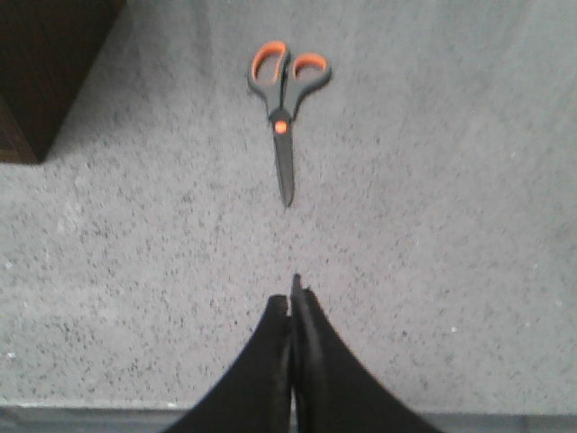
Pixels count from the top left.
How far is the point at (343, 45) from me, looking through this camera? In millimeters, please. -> 464 mm
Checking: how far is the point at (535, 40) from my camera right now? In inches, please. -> 19.4 in
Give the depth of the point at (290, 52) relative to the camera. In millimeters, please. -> 448 mm
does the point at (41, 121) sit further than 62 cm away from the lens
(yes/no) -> no
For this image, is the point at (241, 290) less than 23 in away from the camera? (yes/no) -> yes
